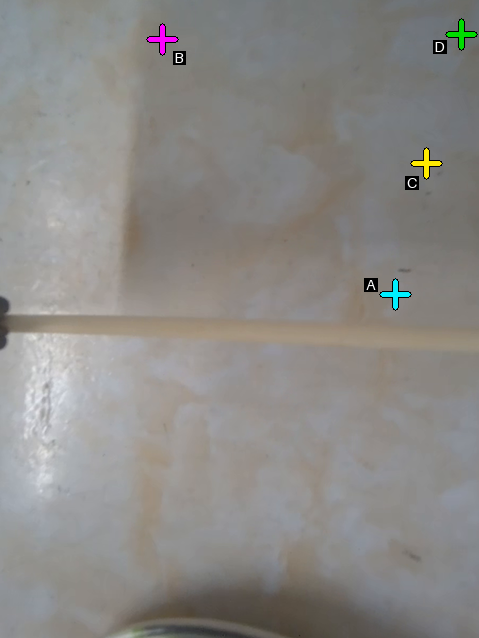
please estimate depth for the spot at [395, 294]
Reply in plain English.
It's about 10.7cm away.
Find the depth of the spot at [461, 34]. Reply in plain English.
It's 9.5cm away.
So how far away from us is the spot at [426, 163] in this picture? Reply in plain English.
It's about 10.1cm away.
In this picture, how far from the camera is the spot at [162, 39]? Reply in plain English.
Around 10.5cm.
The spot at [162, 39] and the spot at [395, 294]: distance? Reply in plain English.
That's roughly 10.1cm.
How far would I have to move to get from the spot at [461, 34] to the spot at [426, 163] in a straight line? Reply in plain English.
Best guess: 3.1cm.
